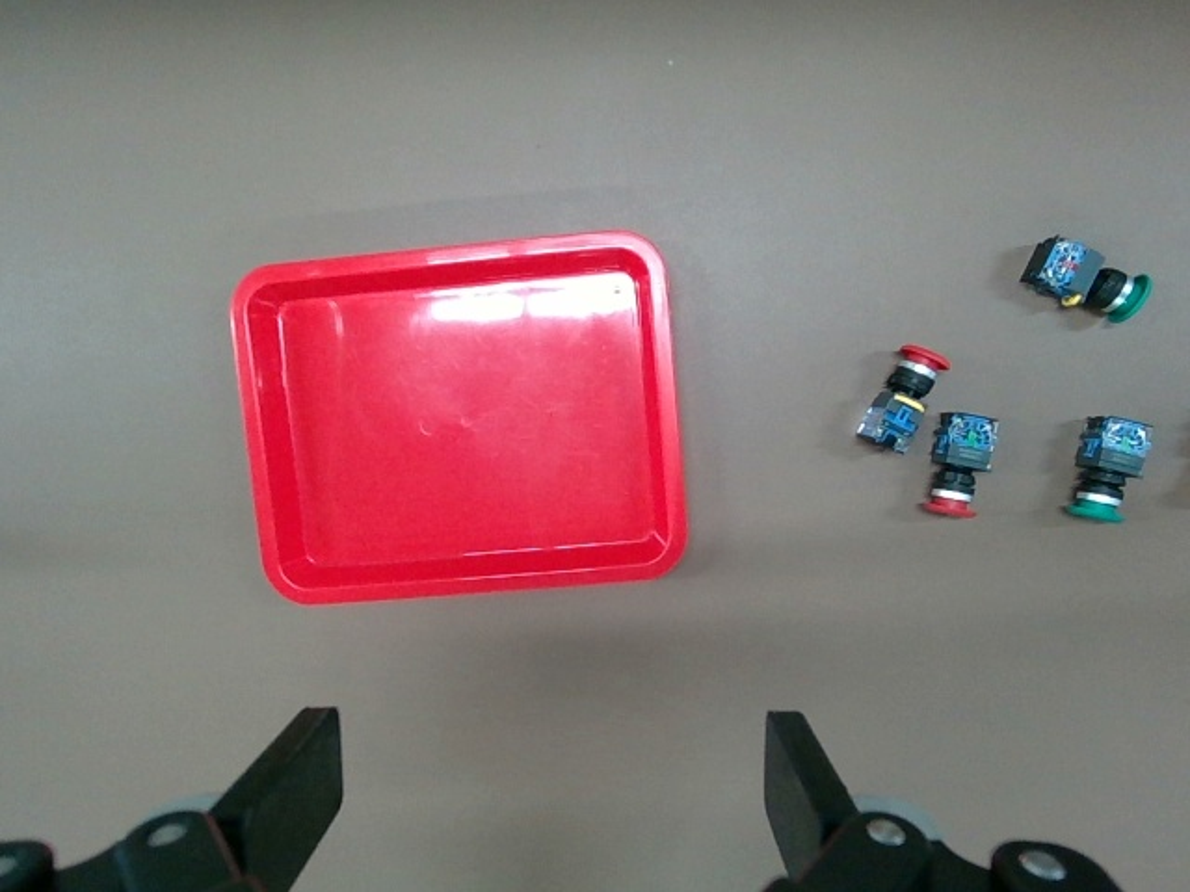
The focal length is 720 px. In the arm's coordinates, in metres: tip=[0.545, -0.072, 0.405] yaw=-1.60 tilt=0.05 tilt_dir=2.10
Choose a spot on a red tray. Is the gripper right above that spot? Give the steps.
Red tray: at (460, 409)
Where the gripper would land: (611, 472)
Gap right in the picture ≈ -0.120 m
Gap up in the picture ≈ 0.052 m
Picture right, in the arm's axes = (cos(yaw), sin(yaw)) = (cos(-1.60), sin(-1.60)) = (-0.029, -1.000)
Picture up, in the arm's axes = (-sin(yaw), cos(yaw)) = (1.000, -0.029)
Move = gap right × picture right + gap up × picture up = -0.120 × (-0.029, -1.000) + 0.052 × (1.000, -0.029) = (0.055, 0.118) m
Goal = tip + move = (0.545, -0.072) + (0.055, 0.118) = (0.600, 0.046) m
Distance to move = √(0.055² + 0.118²) = 0.130 m
Lined up (within 0.02 m)? 0.130 ≥ 0.02, so no
